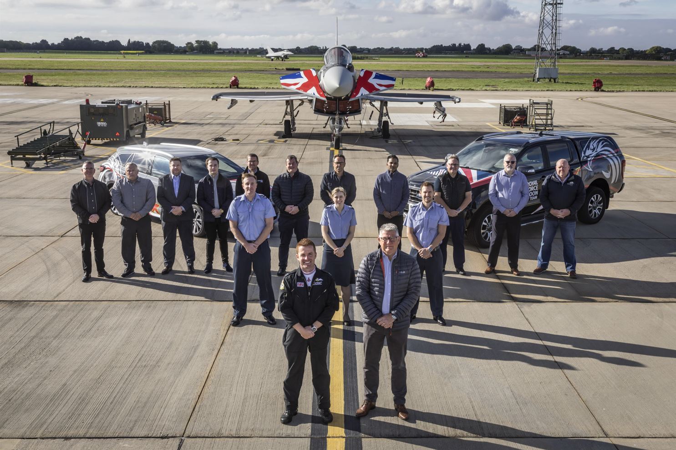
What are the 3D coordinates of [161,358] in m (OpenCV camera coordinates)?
(-2.05, 1.55, 6.32)

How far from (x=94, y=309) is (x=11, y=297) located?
137 centimetres

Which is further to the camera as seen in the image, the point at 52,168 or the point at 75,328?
the point at 52,168

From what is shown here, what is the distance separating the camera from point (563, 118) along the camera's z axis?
3020 centimetres

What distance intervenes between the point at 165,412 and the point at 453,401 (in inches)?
113

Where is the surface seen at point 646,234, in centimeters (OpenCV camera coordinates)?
(625, 19, 1103)

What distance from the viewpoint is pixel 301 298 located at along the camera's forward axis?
197 inches

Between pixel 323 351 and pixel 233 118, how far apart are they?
2689cm

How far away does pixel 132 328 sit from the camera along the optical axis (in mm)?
7062

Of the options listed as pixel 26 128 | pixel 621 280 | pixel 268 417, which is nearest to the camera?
pixel 268 417

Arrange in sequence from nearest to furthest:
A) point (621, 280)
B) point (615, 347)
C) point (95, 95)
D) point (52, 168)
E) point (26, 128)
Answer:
point (615, 347) < point (621, 280) < point (52, 168) < point (26, 128) < point (95, 95)

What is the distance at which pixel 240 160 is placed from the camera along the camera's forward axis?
719 inches

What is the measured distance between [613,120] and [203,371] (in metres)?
29.9

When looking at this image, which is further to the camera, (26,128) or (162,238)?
(26,128)

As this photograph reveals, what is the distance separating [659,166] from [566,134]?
8730 mm

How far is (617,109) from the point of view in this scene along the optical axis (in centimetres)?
3466

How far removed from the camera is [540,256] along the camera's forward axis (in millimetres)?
9164

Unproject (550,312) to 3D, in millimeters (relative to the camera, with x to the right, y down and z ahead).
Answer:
(2972, 1228, 7617)

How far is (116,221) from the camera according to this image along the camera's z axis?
462 inches

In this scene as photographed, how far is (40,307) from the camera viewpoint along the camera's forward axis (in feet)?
24.9

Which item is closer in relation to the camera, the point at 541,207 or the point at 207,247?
the point at 207,247

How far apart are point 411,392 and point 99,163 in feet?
52.6

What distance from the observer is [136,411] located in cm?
532
